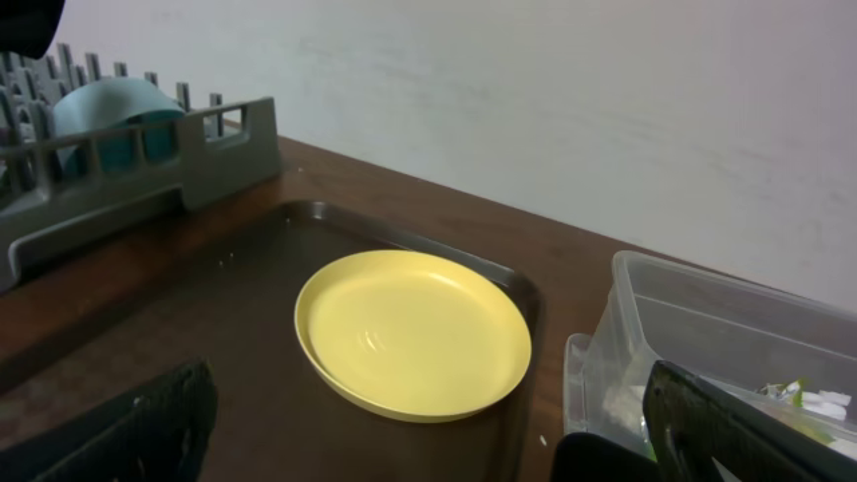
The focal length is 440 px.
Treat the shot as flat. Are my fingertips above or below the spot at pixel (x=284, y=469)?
In the shot, the fingertips are above the spot at pixel (x=284, y=469).
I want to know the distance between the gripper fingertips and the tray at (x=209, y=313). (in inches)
Roughly 11.4 in.
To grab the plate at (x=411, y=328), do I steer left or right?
My answer: left.
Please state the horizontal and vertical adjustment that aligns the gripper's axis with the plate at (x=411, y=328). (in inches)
Move 0.5 in left and 5.7 in down.
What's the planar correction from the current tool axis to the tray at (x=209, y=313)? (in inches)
It's 6.6 in left and 4.7 in down.
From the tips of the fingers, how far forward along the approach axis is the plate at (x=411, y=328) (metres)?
0.222 m more.
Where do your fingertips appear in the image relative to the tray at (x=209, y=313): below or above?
In the image, the fingertips are below the tray at (x=209, y=313).
